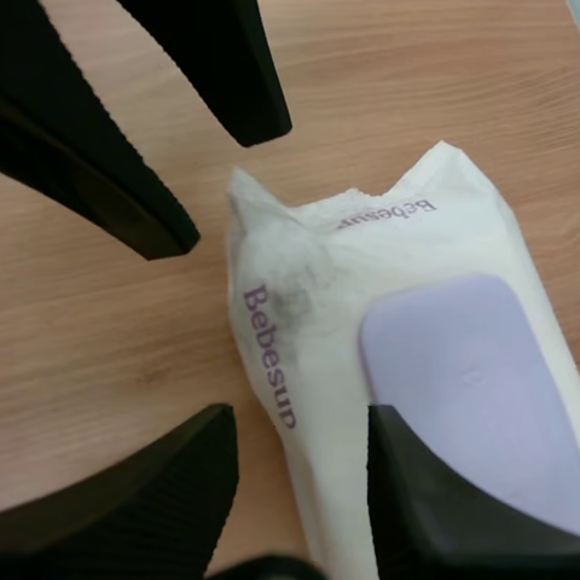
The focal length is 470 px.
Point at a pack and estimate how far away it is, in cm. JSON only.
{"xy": [317, 302], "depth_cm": 16.1}
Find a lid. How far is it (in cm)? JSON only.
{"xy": [480, 387], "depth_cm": 16.4}
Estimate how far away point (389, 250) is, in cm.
17.4
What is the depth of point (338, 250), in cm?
16.9
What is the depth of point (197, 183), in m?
0.230
